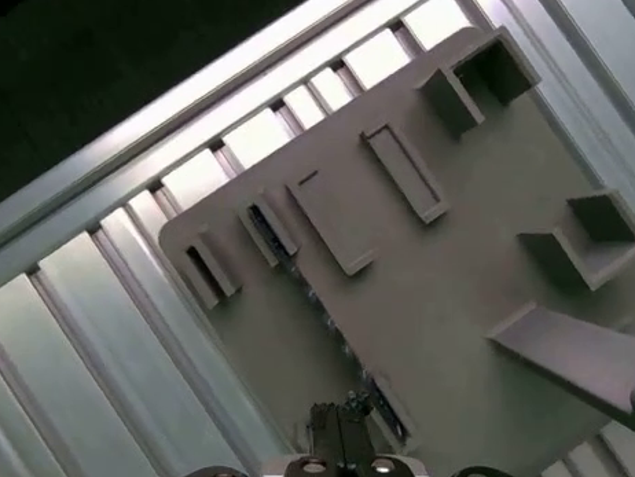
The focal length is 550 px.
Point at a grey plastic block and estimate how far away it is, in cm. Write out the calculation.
Position in the image: (381, 260)
Endpoints: (320, 121), (546, 466)
Span in the image = sqrt((546 - 320)^2 + (466 - 121)^2) = 412 px
Real span: about 21.9 cm
Depth = focal length * real span / span in the image = 550 * 21.9 / 412 = 29.2 cm
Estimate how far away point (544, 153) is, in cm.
29.2
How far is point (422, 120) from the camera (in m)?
0.29
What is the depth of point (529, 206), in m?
0.29
